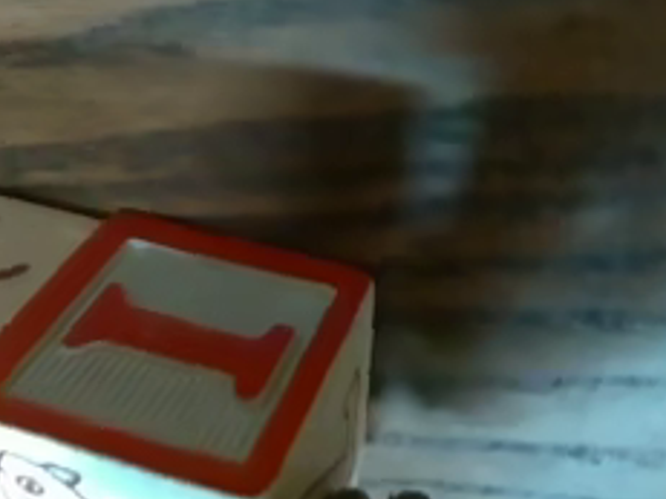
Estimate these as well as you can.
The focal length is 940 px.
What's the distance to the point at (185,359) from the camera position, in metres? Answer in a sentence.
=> The point at (185,359) has a depth from the camera of 0.085 m.
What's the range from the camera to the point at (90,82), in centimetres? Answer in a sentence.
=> The distance between the lens and the point at (90,82) is 9.3 cm.
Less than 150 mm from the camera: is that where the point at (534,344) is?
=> yep
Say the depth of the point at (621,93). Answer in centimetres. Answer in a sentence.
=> The distance between the lens and the point at (621,93) is 7.6 cm.
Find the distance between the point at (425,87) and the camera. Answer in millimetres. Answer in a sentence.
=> The depth of the point at (425,87) is 82 mm.
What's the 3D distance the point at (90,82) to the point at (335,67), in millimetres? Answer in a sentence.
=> Going straight from the point at (90,82) to the point at (335,67) covers 26 mm.
